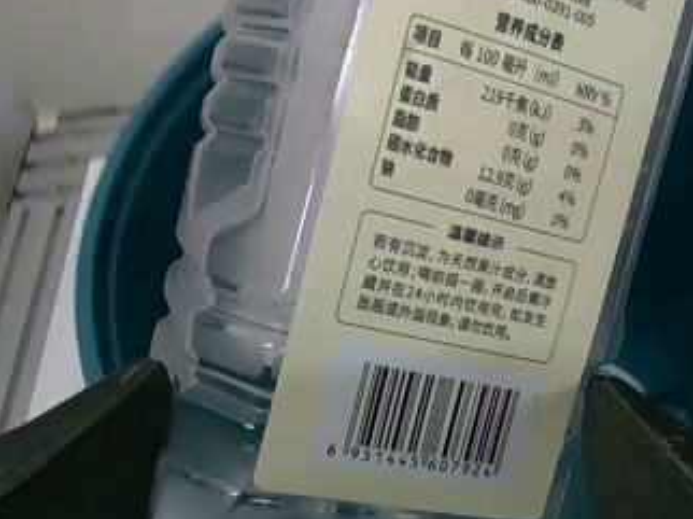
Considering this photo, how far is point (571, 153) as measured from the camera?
139mm

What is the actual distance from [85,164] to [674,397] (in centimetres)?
48.8

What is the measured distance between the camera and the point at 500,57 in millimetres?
133

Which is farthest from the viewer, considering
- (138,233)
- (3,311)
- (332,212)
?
(3,311)

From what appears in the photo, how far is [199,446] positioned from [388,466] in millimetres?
31

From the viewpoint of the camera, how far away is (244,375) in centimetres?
13.5

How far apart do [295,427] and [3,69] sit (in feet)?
2.088

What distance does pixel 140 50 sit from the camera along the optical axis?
2.156ft

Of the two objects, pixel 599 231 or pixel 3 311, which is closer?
pixel 599 231

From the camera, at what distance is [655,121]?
0.144m

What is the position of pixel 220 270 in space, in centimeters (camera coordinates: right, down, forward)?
(-2.0, 0.2, 14.0)

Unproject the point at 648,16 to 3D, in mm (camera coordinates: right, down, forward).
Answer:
(51, -41, 140)

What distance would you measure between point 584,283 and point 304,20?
0.207 feet

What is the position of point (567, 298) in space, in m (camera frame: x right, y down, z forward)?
(0.038, 0.007, 0.141)

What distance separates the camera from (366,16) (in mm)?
129

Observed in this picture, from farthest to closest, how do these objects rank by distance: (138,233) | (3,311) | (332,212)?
(3,311) > (138,233) > (332,212)

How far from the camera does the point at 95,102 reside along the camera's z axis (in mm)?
711

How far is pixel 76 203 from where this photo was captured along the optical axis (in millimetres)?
663

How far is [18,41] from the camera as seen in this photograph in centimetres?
65.9

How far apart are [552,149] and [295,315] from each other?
50mm

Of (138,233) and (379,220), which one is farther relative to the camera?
(138,233)

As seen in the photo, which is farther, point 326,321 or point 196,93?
point 196,93

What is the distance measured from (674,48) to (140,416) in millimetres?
108
